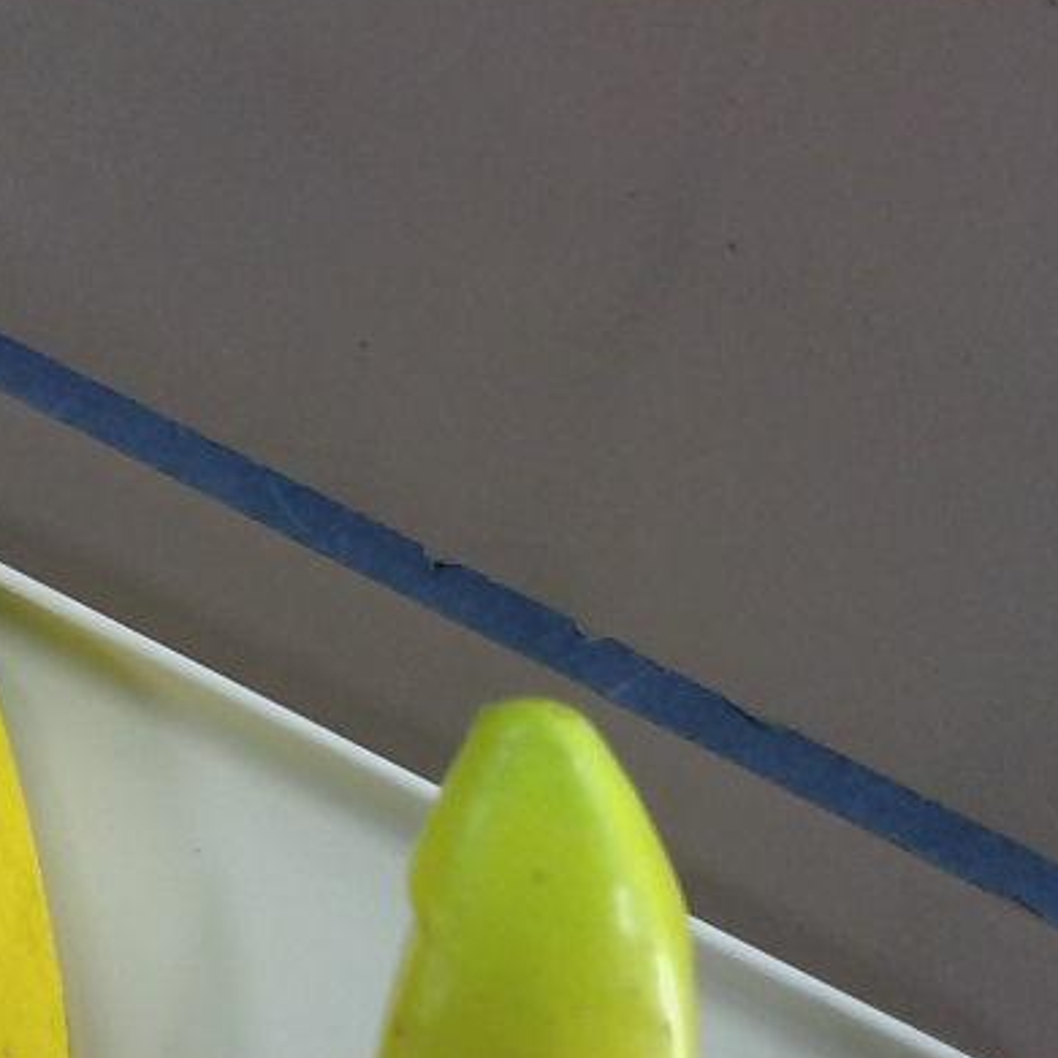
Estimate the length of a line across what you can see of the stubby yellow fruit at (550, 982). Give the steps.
True size ≈ 3.0 cm
Opposite edges: (400, 982), (690, 982)
Size in pixels = 690 - 400 = 290 px
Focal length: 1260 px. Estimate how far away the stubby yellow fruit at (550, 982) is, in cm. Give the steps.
Depth = focal length * true size / size in pixels = 1260 * 3.0 / 290 = 13.0 cm
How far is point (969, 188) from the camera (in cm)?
21.5
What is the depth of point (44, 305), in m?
0.225
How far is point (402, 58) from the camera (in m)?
0.225
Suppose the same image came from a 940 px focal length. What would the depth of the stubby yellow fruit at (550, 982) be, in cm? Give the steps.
Depth = focal length * true size / size in pixels = 940 * 3.0 / 290 = 9.7 cm
